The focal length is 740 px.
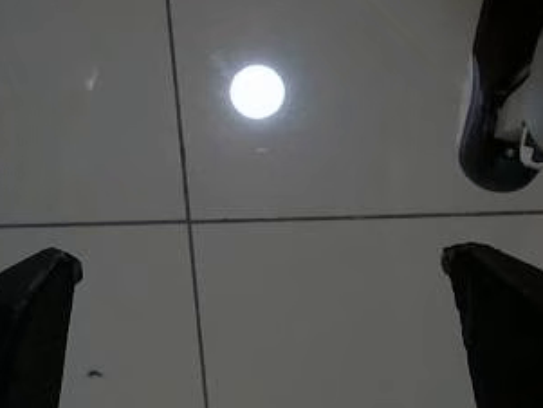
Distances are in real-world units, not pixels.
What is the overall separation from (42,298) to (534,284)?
0.198ft

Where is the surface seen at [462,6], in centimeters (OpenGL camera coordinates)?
(14.2, 14.7, -55.6)

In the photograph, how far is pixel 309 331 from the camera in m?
0.652

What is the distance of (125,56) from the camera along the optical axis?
1.897 feet

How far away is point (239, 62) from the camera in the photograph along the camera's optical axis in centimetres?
58.0

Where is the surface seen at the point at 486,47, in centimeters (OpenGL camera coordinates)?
(15.8, 11.5, -55.3)

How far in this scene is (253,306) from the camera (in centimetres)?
64.9

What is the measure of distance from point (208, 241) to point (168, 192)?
0.054 metres

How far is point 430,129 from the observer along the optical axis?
58.8 cm

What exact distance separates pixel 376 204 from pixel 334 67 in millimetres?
117

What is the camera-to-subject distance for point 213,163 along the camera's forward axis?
0.608 m

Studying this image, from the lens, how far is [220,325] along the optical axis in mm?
657

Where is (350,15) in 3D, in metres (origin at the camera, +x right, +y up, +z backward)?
(0.060, 0.144, -0.564)

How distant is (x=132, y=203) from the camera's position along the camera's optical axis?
620mm

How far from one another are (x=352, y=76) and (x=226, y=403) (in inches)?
12.56

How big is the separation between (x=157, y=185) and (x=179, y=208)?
0.089 feet

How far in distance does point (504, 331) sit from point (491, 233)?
0.534 meters

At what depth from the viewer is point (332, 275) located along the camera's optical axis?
63.4 cm
